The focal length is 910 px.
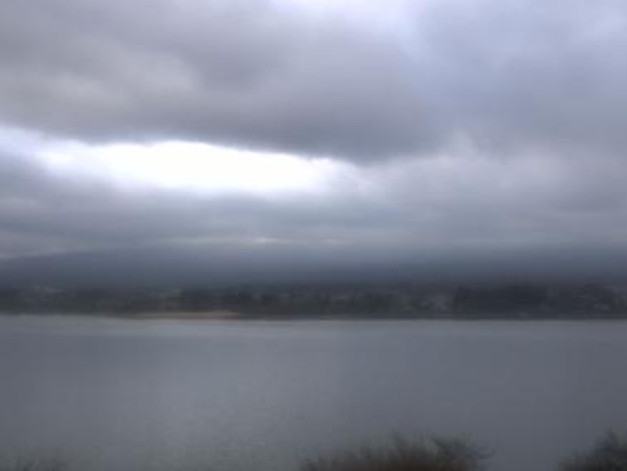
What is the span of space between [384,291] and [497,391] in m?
3.27

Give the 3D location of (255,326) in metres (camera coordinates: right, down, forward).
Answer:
(-1.19, 1.89, 18.90)

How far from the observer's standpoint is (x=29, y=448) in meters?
9.78

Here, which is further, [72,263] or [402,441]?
[72,263]

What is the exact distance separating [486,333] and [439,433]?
9.42 meters

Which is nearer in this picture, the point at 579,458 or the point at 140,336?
the point at 579,458

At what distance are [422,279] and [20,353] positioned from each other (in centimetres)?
861

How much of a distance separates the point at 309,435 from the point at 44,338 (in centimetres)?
577

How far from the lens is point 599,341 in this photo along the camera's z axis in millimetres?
20727

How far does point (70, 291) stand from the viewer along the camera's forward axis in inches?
553

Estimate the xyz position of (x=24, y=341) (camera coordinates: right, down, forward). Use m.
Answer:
(-4.57, 1.68, 14.64)

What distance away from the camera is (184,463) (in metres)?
10.4

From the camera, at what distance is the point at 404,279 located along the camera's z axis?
747 inches

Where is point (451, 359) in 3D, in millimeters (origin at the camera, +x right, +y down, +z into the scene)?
(2869, 2594, 18699)

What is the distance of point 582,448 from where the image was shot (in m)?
13.1

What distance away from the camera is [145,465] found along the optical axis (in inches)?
404

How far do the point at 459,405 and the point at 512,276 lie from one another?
656 centimetres

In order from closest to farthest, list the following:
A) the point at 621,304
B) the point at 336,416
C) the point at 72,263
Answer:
the point at 336,416 → the point at 72,263 → the point at 621,304

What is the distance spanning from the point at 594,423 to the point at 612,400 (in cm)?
153

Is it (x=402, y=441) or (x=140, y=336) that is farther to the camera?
(x=140, y=336)

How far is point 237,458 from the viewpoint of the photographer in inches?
412

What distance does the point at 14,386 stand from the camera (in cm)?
1218

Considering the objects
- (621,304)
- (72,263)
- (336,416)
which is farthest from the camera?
(621,304)
